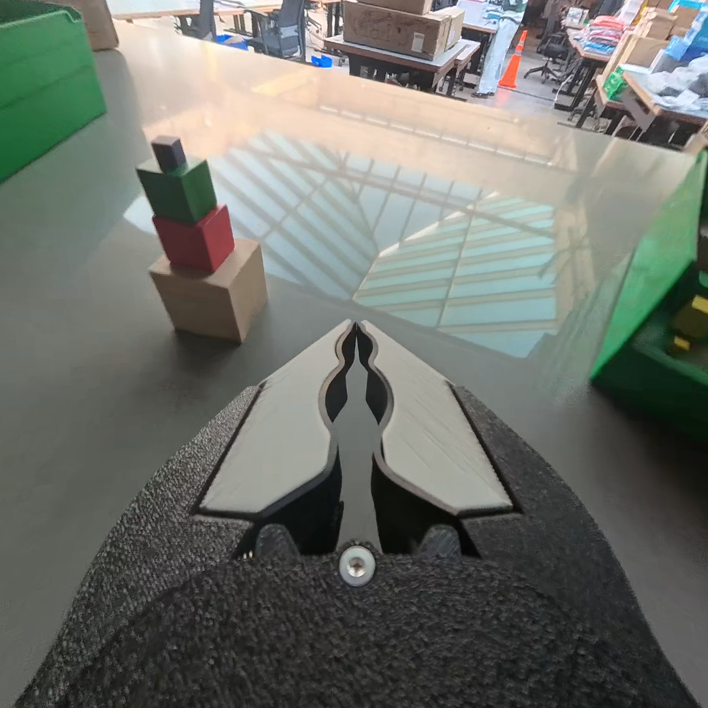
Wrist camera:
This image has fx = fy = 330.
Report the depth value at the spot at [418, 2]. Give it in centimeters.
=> The camera is 185.5 centimeters from the spot at [418, 2].
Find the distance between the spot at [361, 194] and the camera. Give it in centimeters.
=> 39.3 centimeters.
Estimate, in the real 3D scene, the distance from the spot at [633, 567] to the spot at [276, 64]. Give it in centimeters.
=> ~101.5 centimeters
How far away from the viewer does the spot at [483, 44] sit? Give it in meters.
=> 4.555 meters.
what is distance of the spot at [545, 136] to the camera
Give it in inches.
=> I'd estimate 24.1 inches.
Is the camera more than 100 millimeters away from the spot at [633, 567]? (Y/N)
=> Y
